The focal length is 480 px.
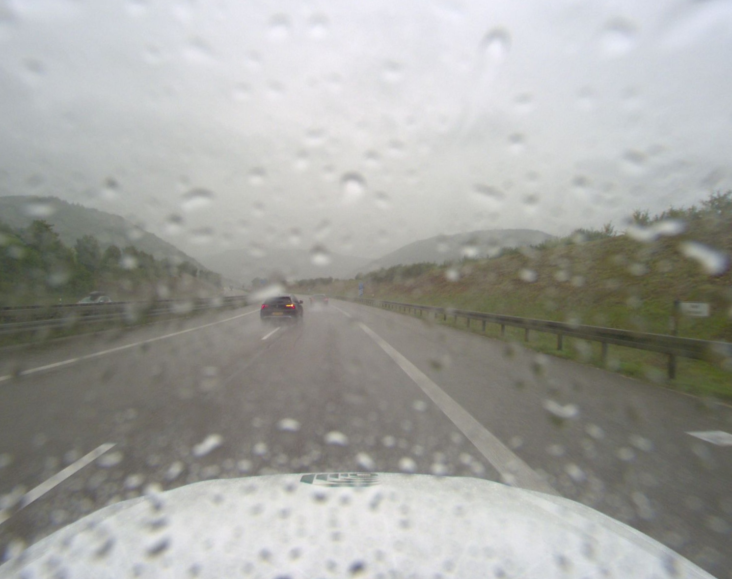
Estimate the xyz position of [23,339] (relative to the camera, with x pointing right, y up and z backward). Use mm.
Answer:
(-11385, -1653, -14983)

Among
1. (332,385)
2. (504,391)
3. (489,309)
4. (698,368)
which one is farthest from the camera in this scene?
(489,309)

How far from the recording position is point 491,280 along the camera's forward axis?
36531 millimetres

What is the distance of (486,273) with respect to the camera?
137 ft

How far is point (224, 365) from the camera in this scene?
994cm

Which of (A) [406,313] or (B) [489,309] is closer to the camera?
(B) [489,309]

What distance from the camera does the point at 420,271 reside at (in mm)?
73987

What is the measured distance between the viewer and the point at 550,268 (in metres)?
29.8

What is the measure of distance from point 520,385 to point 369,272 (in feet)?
229

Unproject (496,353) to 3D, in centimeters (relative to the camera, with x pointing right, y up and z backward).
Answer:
(306, -151, -1163)

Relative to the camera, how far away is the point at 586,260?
2657 cm

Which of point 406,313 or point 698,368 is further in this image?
point 406,313

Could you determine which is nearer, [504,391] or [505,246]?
[504,391]

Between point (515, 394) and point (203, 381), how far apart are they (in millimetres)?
5062

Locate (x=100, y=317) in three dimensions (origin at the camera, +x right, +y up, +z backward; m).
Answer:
(-11.77, -1.21, -20.20)

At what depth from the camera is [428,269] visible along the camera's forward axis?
7427cm

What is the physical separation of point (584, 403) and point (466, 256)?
6679 cm

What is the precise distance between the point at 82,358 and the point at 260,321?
10.1 m

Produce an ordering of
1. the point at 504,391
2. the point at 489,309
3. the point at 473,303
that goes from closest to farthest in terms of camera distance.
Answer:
1. the point at 504,391
2. the point at 489,309
3. the point at 473,303

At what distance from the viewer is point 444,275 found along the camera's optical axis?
2273 inches

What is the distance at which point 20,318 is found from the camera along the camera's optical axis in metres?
15.7

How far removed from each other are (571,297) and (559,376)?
45.5 feet

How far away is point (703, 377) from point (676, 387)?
3.46 m
